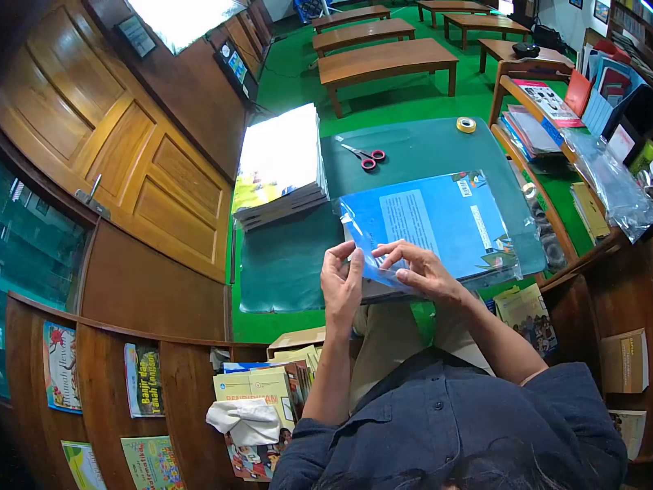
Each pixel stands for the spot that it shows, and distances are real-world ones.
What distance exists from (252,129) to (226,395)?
0.70 m

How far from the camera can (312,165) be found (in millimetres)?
483

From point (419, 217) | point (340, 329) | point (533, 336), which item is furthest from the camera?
point (533, 336)

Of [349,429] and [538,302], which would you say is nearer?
[349,429]

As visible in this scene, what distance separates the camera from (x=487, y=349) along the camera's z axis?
0.30 meters

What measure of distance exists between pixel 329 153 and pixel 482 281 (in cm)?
42.7

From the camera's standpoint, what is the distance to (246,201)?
20.05 inches

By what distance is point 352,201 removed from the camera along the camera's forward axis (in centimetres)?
47.7

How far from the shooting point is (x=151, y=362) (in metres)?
0.57

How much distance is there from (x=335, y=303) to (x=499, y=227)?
1.033ft

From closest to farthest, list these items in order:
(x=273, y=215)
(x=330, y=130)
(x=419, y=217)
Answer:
(x=419, y=217) < (x=273, y=215) < (x=330, y=130)

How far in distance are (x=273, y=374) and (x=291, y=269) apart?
10.46 inches

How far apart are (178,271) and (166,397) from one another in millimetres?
628

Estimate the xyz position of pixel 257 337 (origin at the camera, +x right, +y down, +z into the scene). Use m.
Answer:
(-0.396, 0.515, 1.310)

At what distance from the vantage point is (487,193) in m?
0.40

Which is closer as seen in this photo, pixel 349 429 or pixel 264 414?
pixel 349 429

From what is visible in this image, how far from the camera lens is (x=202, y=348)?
78.5 cm

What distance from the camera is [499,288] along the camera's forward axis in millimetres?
963

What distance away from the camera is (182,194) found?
3.774 ft

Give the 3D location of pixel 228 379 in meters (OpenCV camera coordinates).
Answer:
(-0.252, 0.332, 0.529)

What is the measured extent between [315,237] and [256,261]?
0.13 metres

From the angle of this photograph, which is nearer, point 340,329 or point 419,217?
point 340,329

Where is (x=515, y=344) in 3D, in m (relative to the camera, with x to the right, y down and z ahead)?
(0.276, 0.149, 0.272)
